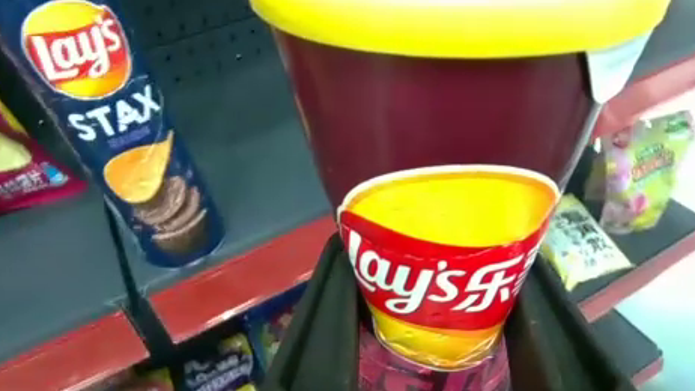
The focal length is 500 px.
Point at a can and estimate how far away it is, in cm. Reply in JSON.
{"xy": [56, 26], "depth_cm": 24.1}
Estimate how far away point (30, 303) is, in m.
0.351
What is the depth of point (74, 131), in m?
0.279
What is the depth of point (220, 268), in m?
0.358
